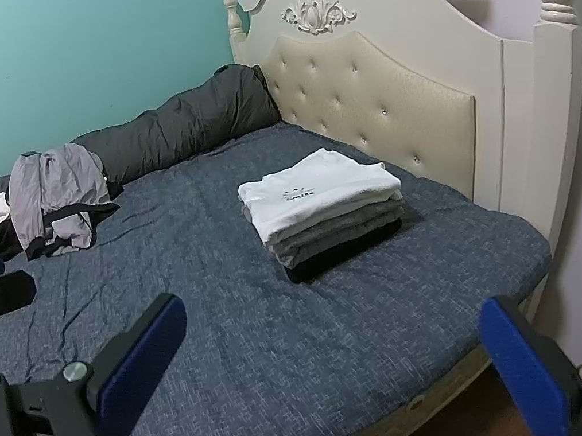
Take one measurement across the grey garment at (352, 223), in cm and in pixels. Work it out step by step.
True span: about 22.8 cm
Edges: (276, 258), (402, 201)
Span in the image = sqrt((402 - 276)^2 + (258 - 201)^2) = 138 px
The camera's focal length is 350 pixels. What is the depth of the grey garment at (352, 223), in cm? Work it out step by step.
Depth = focal length * true span / span in the image = 350 * 22.8 / 138 = 57.8 cm
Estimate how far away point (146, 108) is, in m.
1.35
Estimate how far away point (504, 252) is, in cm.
51.0
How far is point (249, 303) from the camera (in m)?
0.55
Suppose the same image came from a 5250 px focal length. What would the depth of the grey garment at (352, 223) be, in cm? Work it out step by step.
Depth = focal length * true span / span in the image = 5250 * 22.8 / 138 = 867.4 cm
